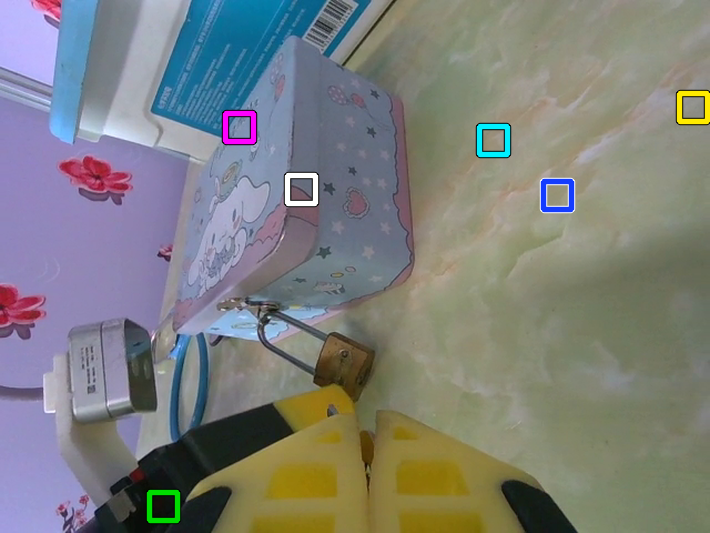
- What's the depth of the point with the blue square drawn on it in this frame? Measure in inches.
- 6.4 in
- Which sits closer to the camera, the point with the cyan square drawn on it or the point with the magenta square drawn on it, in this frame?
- the point with the cyan square drawn on it
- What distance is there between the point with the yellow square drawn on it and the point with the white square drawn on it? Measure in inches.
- 5.6 in
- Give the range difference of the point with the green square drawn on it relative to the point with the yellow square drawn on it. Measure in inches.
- 1.5 in
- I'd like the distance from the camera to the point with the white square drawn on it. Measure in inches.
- 7.5 in
